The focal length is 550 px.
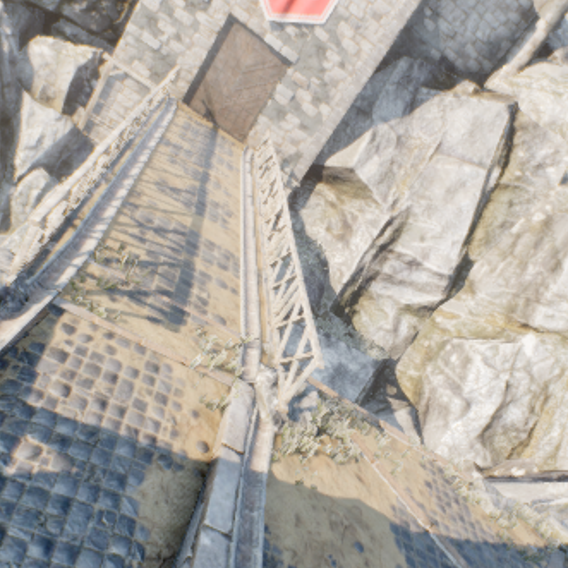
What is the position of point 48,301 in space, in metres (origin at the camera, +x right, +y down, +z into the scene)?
(-3.19, 0.27, 7.87)

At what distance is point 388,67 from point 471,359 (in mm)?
14506

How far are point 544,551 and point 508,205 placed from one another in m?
18.6

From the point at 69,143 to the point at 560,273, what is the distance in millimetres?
21042

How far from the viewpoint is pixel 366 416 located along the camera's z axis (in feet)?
35.2

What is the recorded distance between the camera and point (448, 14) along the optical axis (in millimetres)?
26206

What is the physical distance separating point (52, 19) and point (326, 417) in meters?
22.4

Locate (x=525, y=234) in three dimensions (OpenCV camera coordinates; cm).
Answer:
(1125, -225, 2480)

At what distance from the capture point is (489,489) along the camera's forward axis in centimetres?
1111

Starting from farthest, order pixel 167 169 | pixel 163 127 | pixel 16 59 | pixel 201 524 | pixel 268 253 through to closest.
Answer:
1. pixel 16 59
2. pixel 163 127
3. pixel 167 169
4. pixel 268 253
5. pixel 201 524

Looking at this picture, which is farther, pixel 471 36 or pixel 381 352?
pixel 471 36

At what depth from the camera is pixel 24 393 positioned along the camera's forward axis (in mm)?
6814

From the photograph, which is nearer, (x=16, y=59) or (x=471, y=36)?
(x=16, y=59)

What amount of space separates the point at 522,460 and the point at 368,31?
18383mm

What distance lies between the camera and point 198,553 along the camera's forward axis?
5699 mm

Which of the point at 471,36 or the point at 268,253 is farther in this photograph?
the point at 471,36

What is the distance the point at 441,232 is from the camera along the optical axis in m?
25.2

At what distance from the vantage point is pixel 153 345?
8537mm

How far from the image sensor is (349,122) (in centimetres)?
2648

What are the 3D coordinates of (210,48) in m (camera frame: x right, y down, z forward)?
(-2.85, -9.39, 23.60)

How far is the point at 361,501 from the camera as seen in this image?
27.4ft

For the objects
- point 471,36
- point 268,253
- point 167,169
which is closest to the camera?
point 268,253

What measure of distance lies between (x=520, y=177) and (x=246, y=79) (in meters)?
13.3
